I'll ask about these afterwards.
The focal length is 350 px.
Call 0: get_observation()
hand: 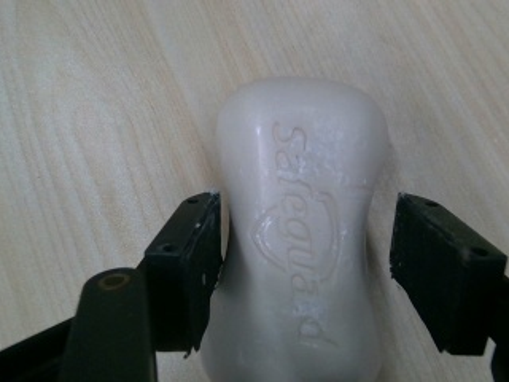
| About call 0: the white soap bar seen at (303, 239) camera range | 3.0 inches |
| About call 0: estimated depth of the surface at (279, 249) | 3.0 inches |
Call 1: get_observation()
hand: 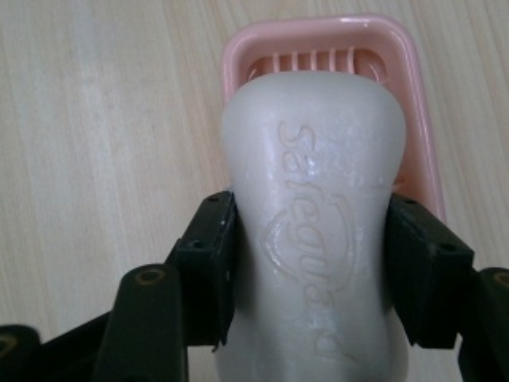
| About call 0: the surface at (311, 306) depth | 2.9 inches |
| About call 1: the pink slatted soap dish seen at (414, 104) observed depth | 5.6 inches |
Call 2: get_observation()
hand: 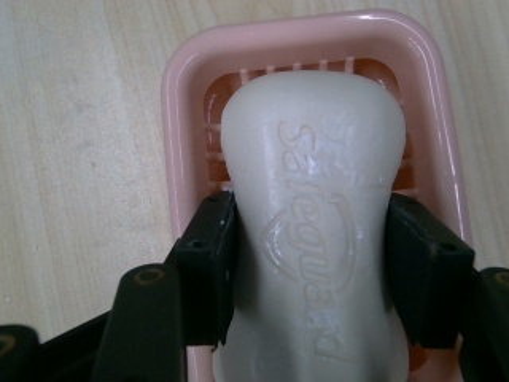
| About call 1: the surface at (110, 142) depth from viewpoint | 6.9 inches |
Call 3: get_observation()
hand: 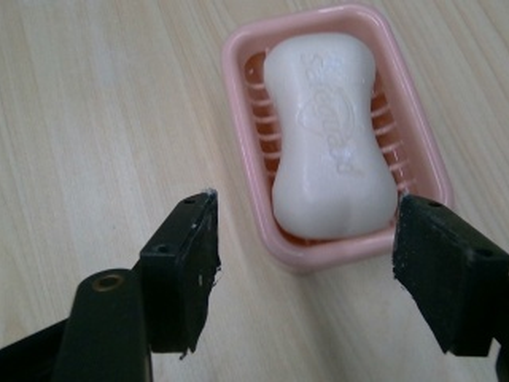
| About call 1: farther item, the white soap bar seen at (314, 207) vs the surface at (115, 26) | the surface at (115, 26) |
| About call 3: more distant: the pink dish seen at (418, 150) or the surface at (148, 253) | the pink dish seen at (418, 150) |
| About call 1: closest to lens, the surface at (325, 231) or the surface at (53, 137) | the surface at (325, 231) |
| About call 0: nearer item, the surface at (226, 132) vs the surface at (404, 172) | the surface at (226, 132) |
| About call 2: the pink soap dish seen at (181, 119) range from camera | 4.1 inches |
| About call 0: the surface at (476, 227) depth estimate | 4.8 inches |
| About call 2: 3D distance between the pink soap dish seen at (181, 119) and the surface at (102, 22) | 2.8 inches |
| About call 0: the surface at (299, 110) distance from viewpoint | 3.8 inches |
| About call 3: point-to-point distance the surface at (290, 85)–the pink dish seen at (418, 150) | 2.6 inches |
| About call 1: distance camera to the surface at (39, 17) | 7.2 inches |
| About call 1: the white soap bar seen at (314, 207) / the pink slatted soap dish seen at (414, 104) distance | 4.0 inches |
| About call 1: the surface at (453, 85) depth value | 6.9 inches |
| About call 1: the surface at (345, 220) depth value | 2.7 inches |
